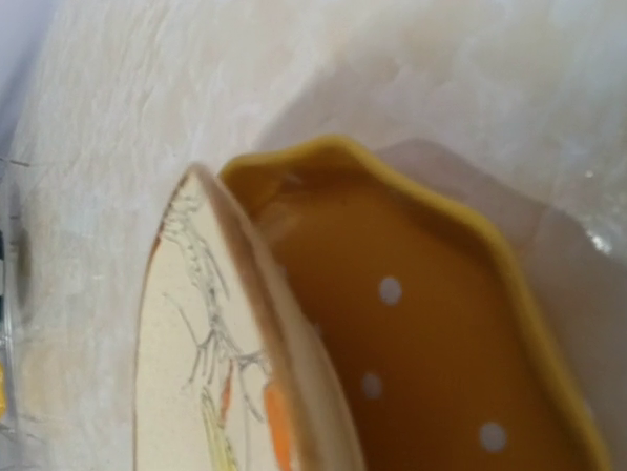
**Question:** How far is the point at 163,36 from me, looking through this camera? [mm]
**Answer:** 283mm.

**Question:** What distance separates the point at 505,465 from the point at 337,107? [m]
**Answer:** 0.117m.

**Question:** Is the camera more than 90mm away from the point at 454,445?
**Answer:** Yes.

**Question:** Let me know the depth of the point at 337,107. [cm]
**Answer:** 17.2cm.

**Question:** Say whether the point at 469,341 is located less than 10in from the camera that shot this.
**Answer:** Yes.

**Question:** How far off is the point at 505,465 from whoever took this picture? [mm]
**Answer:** 111mm.

